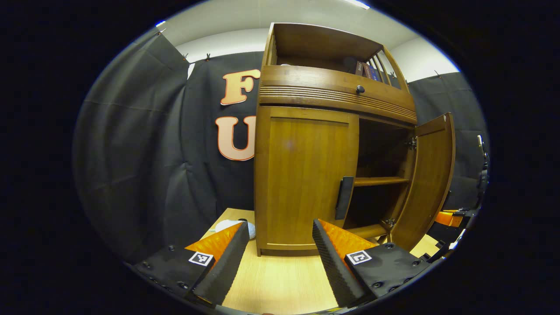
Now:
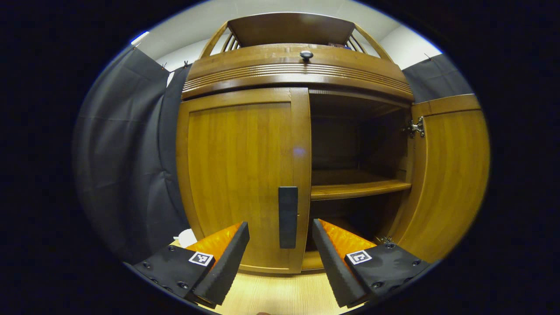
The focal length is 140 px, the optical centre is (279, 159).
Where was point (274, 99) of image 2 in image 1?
[338, 120]
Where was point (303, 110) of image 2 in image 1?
[355, 130]
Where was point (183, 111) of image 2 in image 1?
[263, 115]
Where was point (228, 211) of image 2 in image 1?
[298, 197]
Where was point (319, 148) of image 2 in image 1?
hidden
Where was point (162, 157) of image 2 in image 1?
[184, 149]
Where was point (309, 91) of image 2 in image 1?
[359, 116]
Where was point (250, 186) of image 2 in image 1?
[319, 177]
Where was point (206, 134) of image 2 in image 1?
[288, 138]
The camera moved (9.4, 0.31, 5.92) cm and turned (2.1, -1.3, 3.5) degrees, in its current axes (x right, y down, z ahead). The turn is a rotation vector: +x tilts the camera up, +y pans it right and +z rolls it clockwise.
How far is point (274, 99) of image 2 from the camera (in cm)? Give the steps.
Same point in image 1: (338, 120)
Lens distortion: too large to triangulate
Estimated depth ≈ 12.9 cm
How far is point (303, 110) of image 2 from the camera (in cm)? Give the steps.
Same point in image 1: (355, 130)
Lens distortion: too large to triangulate
Estimated depth ≈ 13.0 cm
